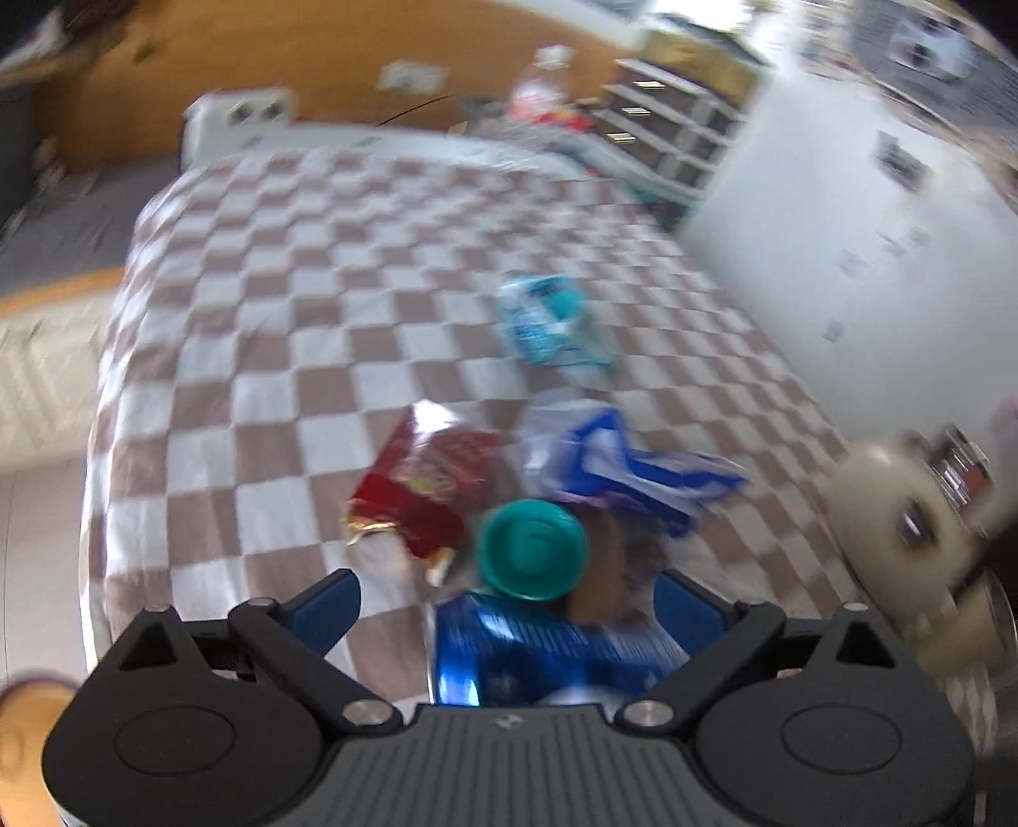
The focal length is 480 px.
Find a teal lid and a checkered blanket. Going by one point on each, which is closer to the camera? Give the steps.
Teal lid: pixel (532, 549), depth ≈ 23.3 cm
Checkered blanket: pixel (298, 297), depth ≈ 30.5 cm
Comparison: 23.3 < 30.5
Closer: teal lid
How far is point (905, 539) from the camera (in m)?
0.28
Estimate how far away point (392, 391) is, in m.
0.28
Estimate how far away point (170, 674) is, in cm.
5.7
